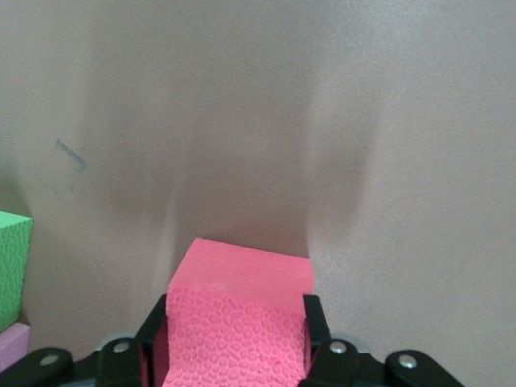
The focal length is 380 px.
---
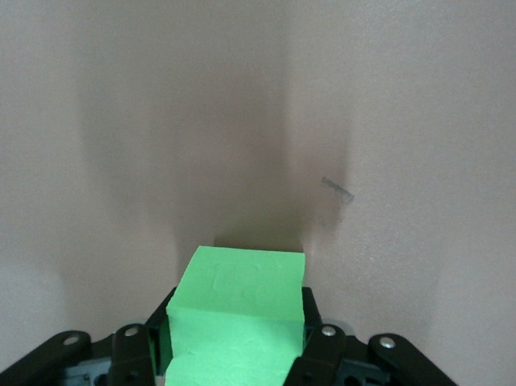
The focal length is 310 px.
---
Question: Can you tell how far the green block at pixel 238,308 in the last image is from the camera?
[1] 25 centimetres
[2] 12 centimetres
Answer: 2

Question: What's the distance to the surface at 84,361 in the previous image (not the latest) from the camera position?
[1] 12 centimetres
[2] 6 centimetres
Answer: 1

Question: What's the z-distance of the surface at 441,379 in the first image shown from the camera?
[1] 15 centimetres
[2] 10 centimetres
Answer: 2

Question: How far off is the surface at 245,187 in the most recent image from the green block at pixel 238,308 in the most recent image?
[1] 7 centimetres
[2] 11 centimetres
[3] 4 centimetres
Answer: 1

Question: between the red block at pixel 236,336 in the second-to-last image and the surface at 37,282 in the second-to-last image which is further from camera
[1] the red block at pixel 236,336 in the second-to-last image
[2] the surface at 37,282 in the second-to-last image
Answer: 2

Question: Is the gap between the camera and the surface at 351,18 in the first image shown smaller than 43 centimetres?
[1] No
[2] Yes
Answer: 2

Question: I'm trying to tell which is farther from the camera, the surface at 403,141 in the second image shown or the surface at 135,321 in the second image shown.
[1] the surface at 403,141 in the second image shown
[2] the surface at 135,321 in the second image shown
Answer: 2

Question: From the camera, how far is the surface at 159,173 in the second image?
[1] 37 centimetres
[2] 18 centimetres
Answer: 2

